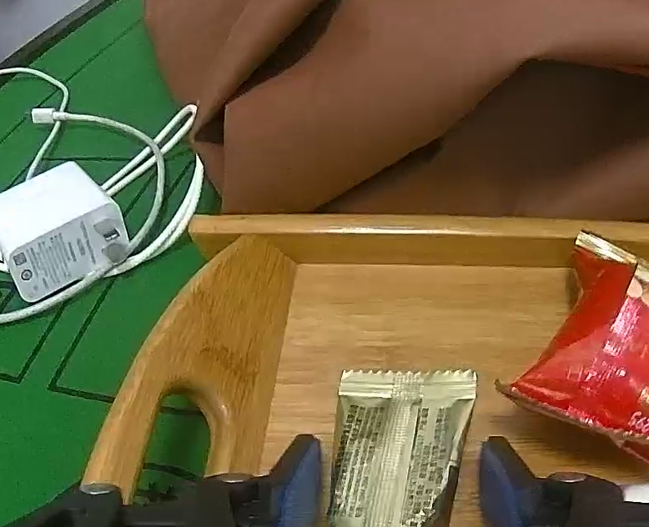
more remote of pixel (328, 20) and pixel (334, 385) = pixel (328, 20)
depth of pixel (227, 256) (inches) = 8
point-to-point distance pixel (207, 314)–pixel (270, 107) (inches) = 3
